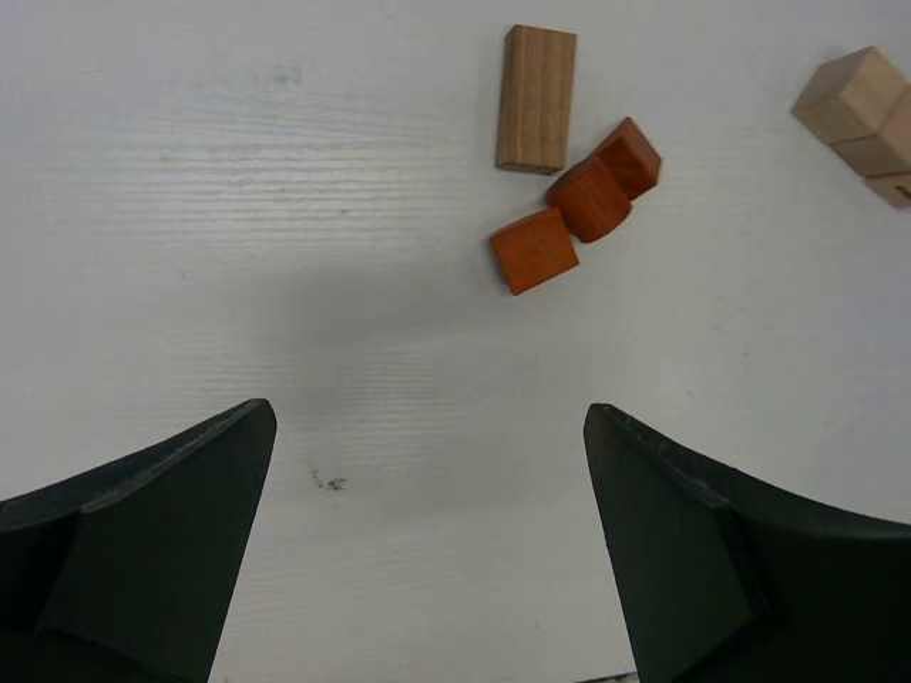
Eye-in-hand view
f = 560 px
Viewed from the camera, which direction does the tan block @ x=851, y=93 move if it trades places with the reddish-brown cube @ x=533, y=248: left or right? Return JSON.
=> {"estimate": "left"}
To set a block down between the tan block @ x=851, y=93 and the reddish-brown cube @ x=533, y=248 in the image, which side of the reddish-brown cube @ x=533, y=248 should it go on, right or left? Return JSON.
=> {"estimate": "right"}
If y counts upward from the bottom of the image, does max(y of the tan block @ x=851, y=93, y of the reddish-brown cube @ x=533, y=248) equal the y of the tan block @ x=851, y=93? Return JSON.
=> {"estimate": "yes"}
